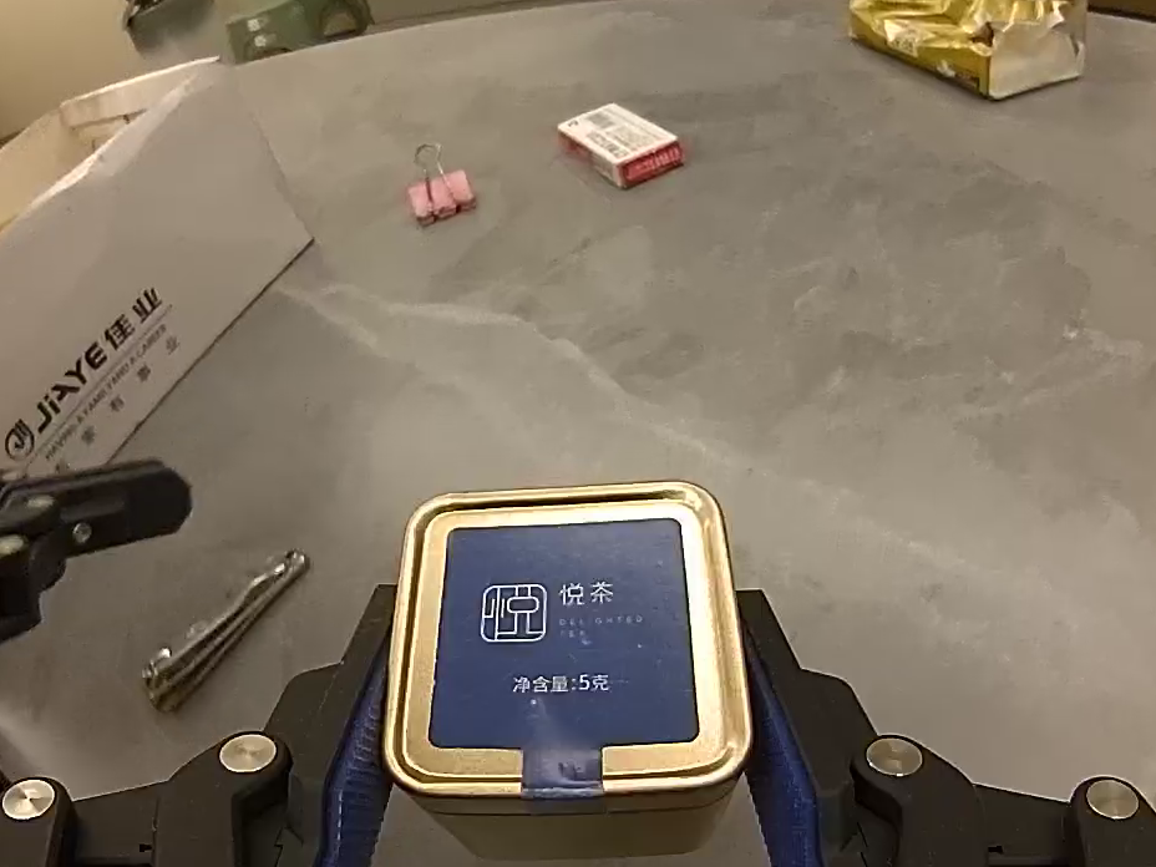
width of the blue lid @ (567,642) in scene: 4.6 cm.
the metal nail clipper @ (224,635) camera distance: 23.8 cm.
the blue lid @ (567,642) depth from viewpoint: 9.7 cm.
